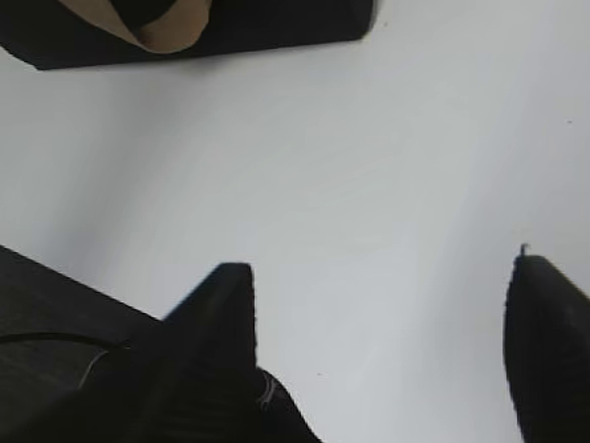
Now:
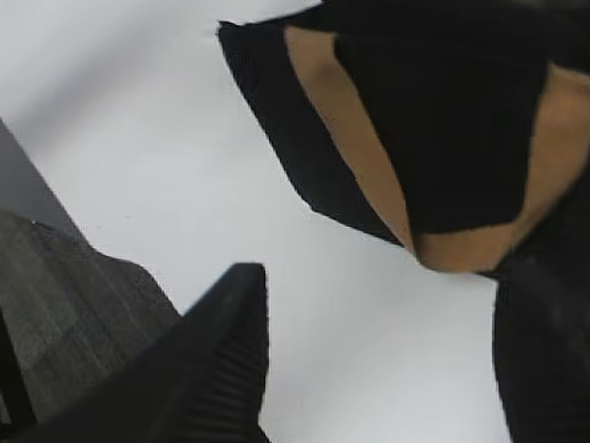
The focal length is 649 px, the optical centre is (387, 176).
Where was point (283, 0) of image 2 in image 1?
out of view
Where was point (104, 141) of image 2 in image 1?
out of view
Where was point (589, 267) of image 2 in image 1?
out of view
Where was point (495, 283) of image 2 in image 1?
[237, 64]
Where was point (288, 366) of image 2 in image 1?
[65, 217]
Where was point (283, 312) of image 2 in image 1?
[41, 171]
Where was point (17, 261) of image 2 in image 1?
out of view
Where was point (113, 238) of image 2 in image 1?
out of view
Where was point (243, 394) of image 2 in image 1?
on the gripper
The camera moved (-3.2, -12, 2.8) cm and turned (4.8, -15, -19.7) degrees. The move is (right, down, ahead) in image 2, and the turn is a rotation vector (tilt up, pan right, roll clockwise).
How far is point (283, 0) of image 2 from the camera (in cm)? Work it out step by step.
In image 1: out of view, so can't triangulate
Depth ≈ 56.7 cm
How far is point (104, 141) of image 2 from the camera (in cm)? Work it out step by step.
In image 1: out of view, so can't triangulate
Depth ≈ 56.6 cm
